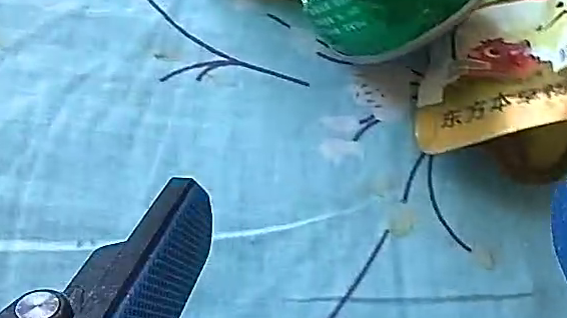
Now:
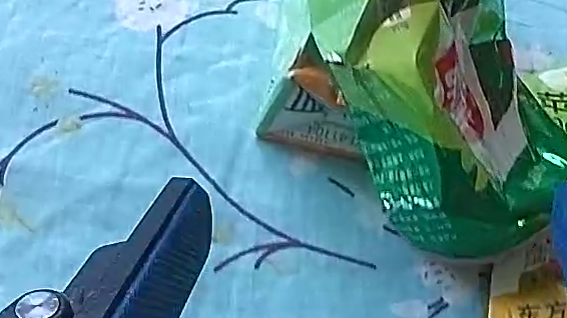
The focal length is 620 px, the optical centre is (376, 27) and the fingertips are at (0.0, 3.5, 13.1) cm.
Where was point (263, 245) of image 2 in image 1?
[205, 62]
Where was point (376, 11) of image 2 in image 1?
out of view
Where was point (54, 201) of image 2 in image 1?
[25, 27]
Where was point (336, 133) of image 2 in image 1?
out of view
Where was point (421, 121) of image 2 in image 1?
out of view
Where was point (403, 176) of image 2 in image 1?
out of view
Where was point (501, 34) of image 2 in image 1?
out of view
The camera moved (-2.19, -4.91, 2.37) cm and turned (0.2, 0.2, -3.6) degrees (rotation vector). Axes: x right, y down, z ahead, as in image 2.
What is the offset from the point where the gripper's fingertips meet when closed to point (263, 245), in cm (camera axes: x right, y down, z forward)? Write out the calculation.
In image 1: (205, 62)
Lens distortion: significant, but it mostly cancels in the depth
Without the rotation = (205, 62) rotated by (-0.2, -0.2, 3.6) degrees = (201, 53)
Disparity in y = 53 - 245 = -192 px
Pixels from centre = 53 - 27 = 26 px
Depth = (focal length * move down - pixels from centre * move ahead) / disparity = (620 * (-4.91) - 26 * 2.37) / (-192) = (-3044.2 - 61.62) / (-192) = -3105.82 / (-192) = 16.2 cm
Right of the camera: about -3.1 cm
Down from the camera: about 6.0 cm
From the fingertips = (right, down, depth) - fingertips = (-3.1, 6.0, 16.2) - (0.0, 3.5, 13.1) = (-3.1, 2.5, 3.1) cm
Between the fingers? no
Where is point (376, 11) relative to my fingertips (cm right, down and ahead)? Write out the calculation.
In image 1: out of view, so can't triangulate
Estimated depth: about 13.2 cm
Right of the camera = (x - centre x) * depth / focal length = (376 - 376) * 13.2 / 620 = 0.0 cm
Down from the camera = (y - centre y) * depth / focal length = (11 - 27) * 13.2 / 620 = -0.3 cm
From the fingertips = (right, down, depth) - fingertips = (0.0, -0.3, 13.2) - (0.0, 3.5, 13.1) = (0.0, -3.8, 0.1) cm
Between the fingers? no
